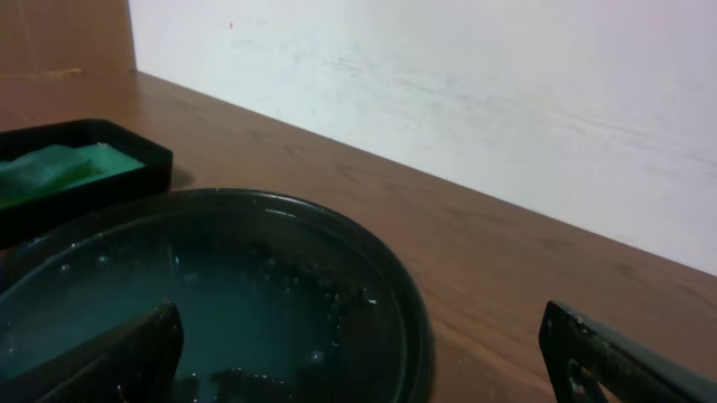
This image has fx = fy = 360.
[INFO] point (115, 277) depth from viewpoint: 0.323 m
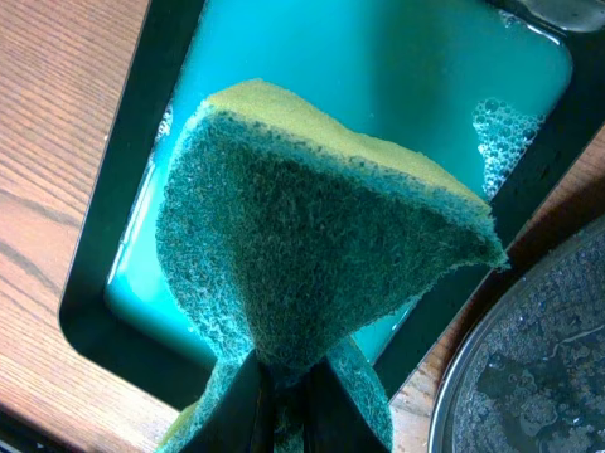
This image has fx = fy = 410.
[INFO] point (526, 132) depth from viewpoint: 0.196 m
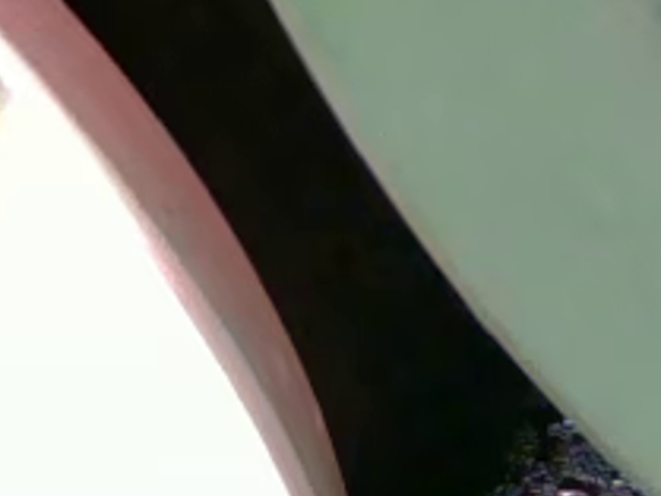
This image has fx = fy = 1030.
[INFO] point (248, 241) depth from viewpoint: 0.088 m
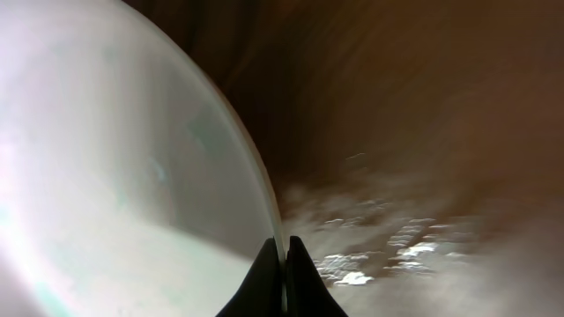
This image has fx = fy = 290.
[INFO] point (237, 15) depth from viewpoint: 0.111 m
